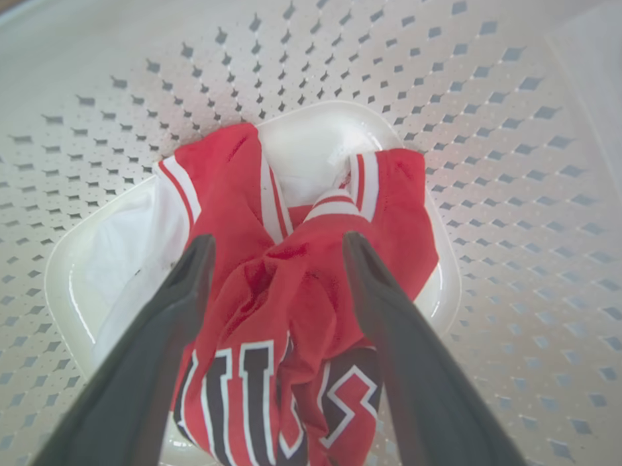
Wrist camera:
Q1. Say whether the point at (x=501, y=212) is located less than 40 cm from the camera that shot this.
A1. Yes

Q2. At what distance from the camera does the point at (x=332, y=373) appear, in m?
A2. 0.127

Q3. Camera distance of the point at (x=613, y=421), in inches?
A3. 5.7

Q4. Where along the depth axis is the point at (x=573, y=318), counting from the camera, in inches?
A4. 6.7

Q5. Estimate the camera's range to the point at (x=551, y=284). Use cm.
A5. 18.0

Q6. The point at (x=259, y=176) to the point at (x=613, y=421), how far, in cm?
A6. 19.8

